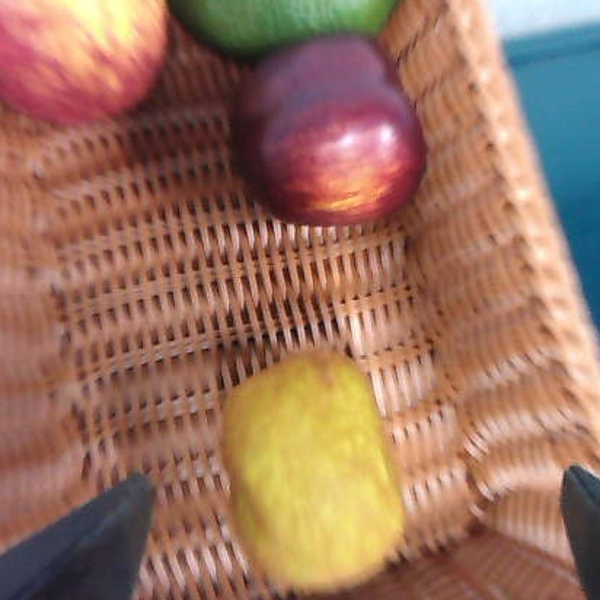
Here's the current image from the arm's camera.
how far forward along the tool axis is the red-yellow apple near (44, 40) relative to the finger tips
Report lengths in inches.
4.2 in
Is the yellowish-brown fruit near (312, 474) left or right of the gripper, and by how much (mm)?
14 mm to the left
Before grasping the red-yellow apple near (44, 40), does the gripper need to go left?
yes
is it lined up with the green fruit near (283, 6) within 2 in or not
no
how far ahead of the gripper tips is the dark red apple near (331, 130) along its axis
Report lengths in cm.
10.6 cm
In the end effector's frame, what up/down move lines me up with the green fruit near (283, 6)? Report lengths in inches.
3.7 in up
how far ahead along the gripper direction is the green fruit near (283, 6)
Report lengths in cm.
13.8 cm
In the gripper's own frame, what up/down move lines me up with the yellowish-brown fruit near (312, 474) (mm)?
33 mm down
